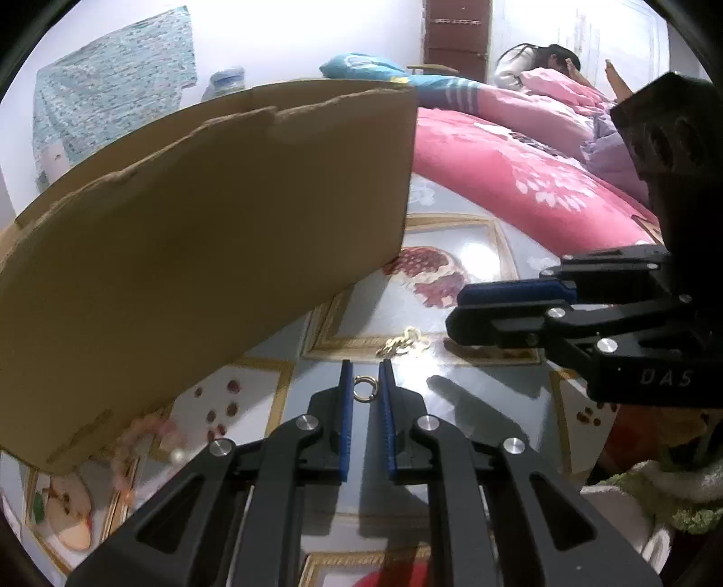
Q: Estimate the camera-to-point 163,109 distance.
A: 1.180 m
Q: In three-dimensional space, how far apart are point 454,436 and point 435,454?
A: 0.008 m
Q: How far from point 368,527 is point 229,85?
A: 2.132 m
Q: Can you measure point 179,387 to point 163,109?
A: 2.177 m
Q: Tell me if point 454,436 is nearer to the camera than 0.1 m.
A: yes
